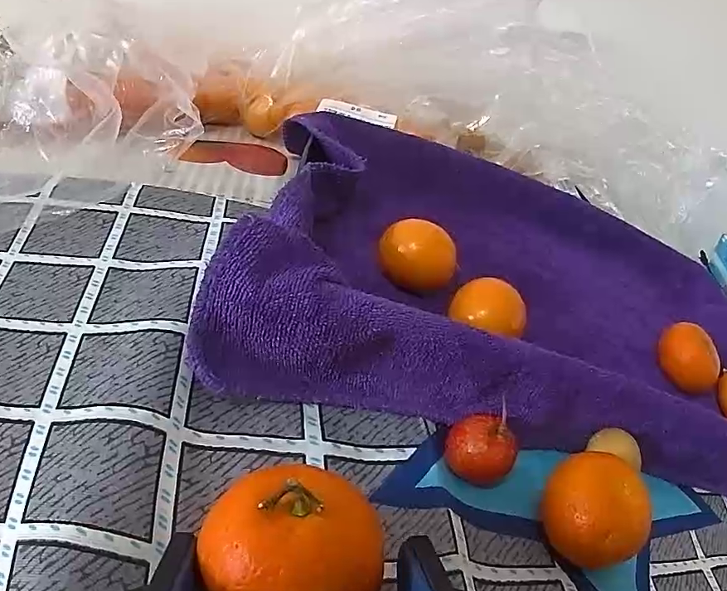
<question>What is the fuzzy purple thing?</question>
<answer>a towel or cloth</answer>
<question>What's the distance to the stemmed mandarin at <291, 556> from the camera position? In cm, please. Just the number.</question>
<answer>8.7</answer>
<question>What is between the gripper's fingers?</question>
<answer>an orange mandarin with a green stem</answer>
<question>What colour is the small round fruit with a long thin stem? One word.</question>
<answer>Red</answer>
